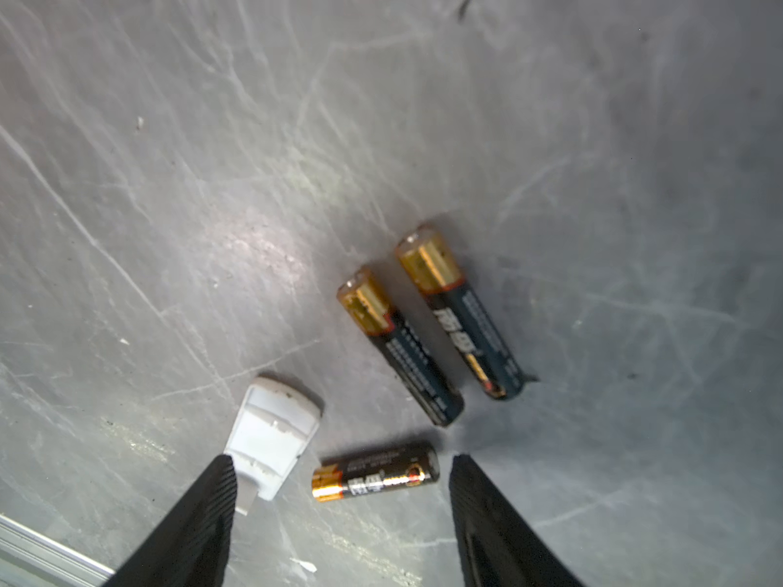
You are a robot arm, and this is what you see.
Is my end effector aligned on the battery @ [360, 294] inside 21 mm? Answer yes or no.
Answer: No.
